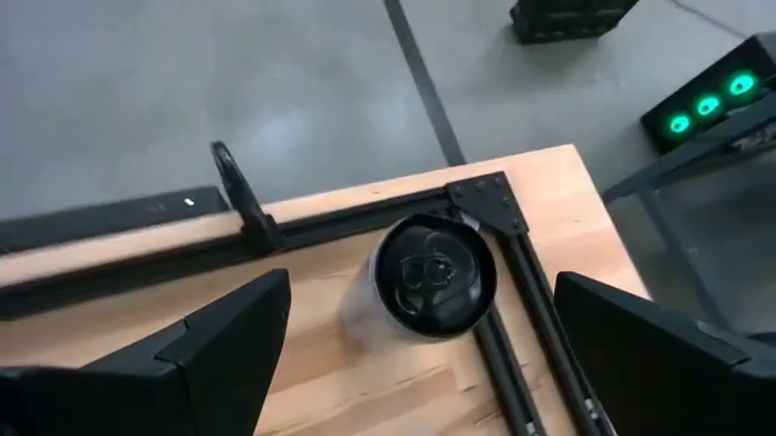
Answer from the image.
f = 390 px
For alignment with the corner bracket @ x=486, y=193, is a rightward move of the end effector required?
Yes

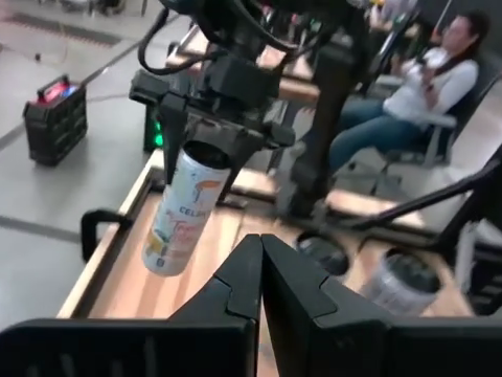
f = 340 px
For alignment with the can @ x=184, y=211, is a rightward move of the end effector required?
No

